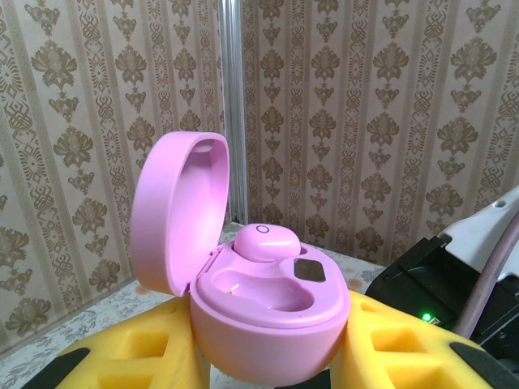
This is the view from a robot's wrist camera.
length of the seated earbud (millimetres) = 20
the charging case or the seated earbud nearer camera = charging case
